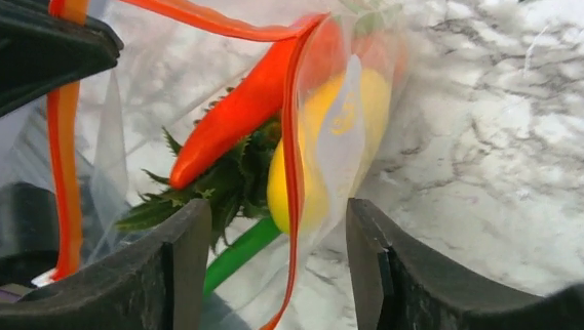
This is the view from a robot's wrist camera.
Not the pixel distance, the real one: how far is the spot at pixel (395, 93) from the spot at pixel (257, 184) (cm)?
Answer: About 15.7 cm.
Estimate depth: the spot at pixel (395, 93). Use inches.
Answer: Around 13.9 in.
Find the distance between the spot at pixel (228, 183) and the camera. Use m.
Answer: The depth is 0.249 m.
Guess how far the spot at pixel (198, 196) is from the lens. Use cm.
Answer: Close to 24.3 cm.
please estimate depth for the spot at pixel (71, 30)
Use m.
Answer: It's about 0.162 m away.
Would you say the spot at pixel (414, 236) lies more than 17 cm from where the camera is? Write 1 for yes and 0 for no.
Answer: 1
